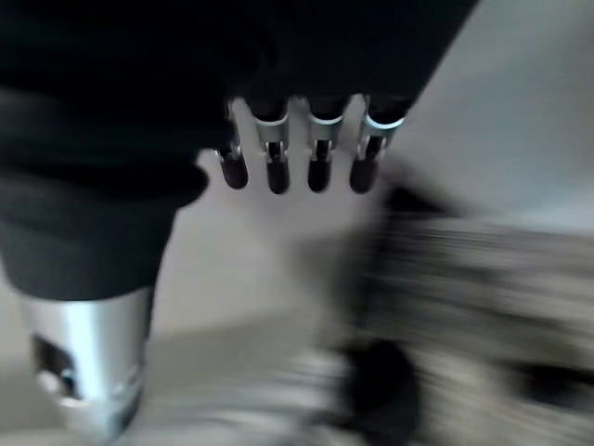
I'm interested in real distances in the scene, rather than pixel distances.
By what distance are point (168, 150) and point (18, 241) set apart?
4.2 centimetres

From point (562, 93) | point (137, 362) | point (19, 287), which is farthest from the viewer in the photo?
point (562, 93)

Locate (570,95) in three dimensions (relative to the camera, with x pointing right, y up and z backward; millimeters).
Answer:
(226, 111, -227)

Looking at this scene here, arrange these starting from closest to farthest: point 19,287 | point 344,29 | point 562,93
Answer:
point 344,29 < point 19,287 < point 562,93

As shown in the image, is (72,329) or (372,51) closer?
(372,51)

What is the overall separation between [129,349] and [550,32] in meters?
0.312

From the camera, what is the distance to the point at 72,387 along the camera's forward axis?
0.357 feet

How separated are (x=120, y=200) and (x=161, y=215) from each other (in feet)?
0.033

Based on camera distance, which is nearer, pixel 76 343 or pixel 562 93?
pixel 76 343

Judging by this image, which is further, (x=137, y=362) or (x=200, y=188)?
(x=137, y=362)

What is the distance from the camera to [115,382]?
0.113 m

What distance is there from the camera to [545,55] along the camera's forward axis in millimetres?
208

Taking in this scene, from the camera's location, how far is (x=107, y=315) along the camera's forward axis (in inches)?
3.51

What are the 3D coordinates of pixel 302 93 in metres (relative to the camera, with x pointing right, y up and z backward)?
(0.004, 0.032, -0.066)

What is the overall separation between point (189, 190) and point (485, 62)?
26.4 cm

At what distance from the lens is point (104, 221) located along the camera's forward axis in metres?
0.065

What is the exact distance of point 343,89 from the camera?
67mm

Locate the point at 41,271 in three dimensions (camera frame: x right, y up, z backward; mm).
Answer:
(-59, -8, -72)

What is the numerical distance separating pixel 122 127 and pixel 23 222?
0.109 ft

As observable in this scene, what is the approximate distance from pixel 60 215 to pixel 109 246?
12 millimetres

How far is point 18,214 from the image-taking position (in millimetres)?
61

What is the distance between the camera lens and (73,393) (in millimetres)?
110

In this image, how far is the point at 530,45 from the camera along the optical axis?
0.204 metres
